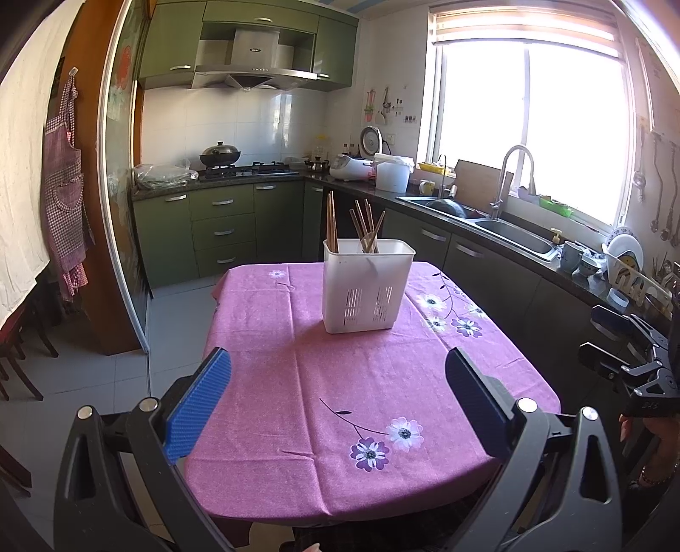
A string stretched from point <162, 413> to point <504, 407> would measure 11 centimeters.
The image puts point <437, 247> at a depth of 104 centimeters.
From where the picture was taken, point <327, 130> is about 224 centimeters away.
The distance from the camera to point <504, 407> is 6 centimeters.
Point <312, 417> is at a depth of 31 centimeters.
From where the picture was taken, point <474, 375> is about 8 centimeters away.
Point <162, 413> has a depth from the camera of 6 centimeters.
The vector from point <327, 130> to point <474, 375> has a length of 261 centimeters.
